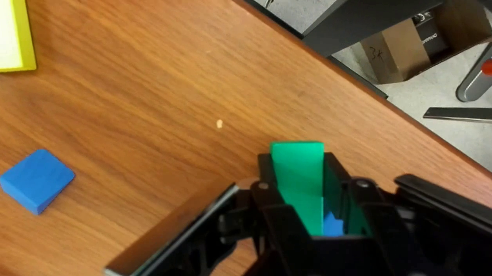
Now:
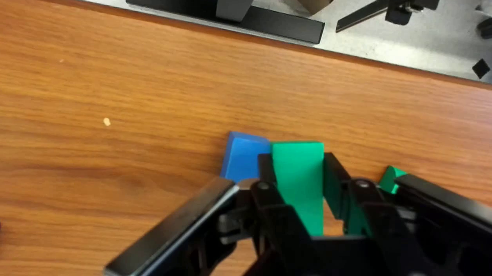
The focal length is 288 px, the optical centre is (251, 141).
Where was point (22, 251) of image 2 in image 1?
[79, 210]
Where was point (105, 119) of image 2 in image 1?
[219, 120]
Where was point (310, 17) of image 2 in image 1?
[376, 85]
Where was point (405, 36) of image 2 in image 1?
[459, 139]
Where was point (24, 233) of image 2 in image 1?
[90, 195]
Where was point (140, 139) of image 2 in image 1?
[241, 153]
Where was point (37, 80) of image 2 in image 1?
[178, 60]
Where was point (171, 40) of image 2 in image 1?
[315, 74]
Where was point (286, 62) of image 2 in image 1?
[411, 138]
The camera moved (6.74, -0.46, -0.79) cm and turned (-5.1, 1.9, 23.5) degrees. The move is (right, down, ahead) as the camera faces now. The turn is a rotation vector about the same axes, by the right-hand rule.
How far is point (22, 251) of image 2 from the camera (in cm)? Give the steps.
In image 1: (79, 210)
Lens distortion: small
Without the rotation = (79, 210) rotated by (5.1, -1.9, -23.5) degrees = (108, 249)
Shift in x = 108 - 22 = 86 px
Pixels from centre = 108 - 251 = -143 px
Depth = (focal length * move right - pixels from centre * move ahead) / shift = (288 * 6.74 - (-143) * (-0.79)) / 86 = (1941.12 - 112.97) / 86 = 1828.15 / 86 = 21.3 cm
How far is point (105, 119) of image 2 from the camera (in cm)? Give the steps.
In image 1: (219, 120)
Lens distortion: small
Without the rotation = (219, 120) rotated by (5.1, -1.9, -23.5) degrees = (198, 111)
Shift in x = 198 - 105 = 93 px
Pixels from centre = 198 - 251 = -53 px
Depth = (focal length * move right - pixels from centre * move ahead) / shift = (288 * 6.74 - (-53) * (-0.79)) / 93 = (1941.12 - 41.87) / 93 = 1899.25 / 93 = 20.4 cm
